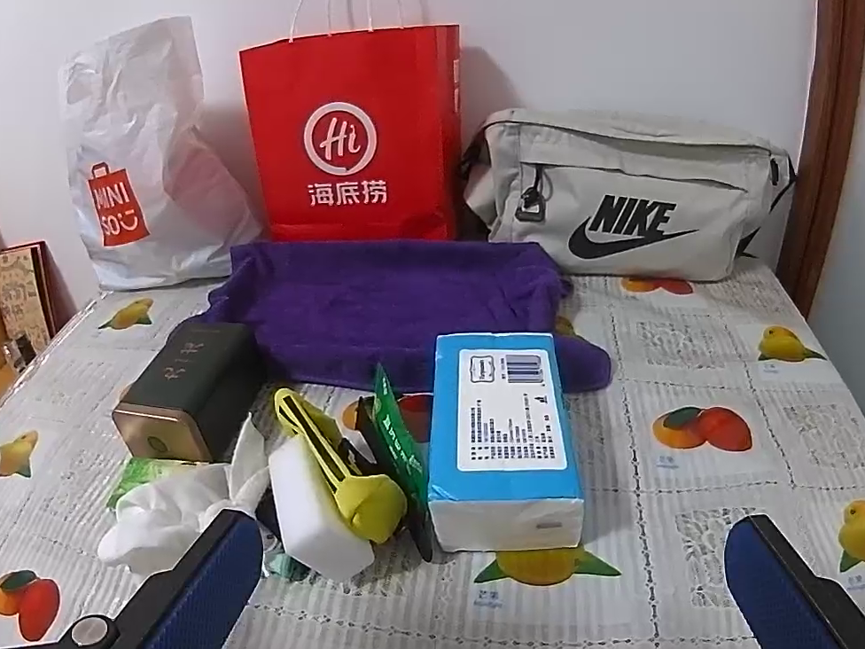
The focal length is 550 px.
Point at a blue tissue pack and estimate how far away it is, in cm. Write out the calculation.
Pixel: (504, 429)
Endpoints: (431, 443), (572, 443)
Apparent size = 572 − 431 = 141 px
Physical size ≈ 8.6 cm
Depth = focal length × physical size ÷ apparent size = 550 × 8.6 ÷ 141 = 33.5 cm
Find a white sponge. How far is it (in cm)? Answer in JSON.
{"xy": [316, 510], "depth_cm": 27.8}
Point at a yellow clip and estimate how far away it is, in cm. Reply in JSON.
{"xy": [340, 465], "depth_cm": 29.3}
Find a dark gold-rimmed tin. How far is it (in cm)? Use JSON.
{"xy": [192, 393], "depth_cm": 35.5}
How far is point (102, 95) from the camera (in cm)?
43.1
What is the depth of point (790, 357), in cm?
49.1
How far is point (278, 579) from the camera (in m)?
0.305
